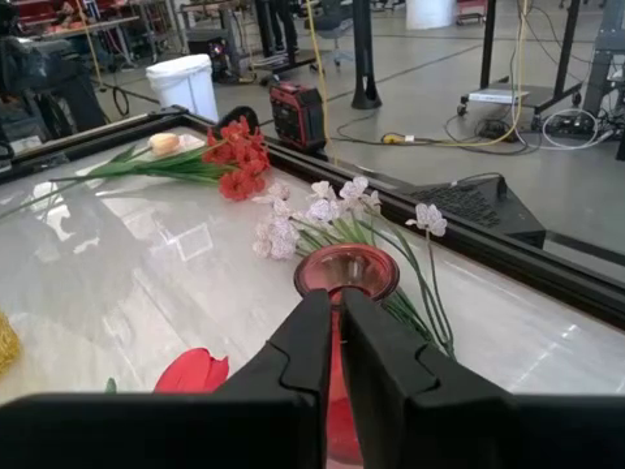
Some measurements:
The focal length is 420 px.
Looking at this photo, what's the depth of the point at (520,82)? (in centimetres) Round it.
302

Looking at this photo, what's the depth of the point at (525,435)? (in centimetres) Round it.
4

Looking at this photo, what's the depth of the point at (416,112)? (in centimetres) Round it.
327

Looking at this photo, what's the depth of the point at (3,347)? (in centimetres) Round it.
29

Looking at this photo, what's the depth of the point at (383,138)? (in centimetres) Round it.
291

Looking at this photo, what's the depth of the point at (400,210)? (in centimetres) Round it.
39

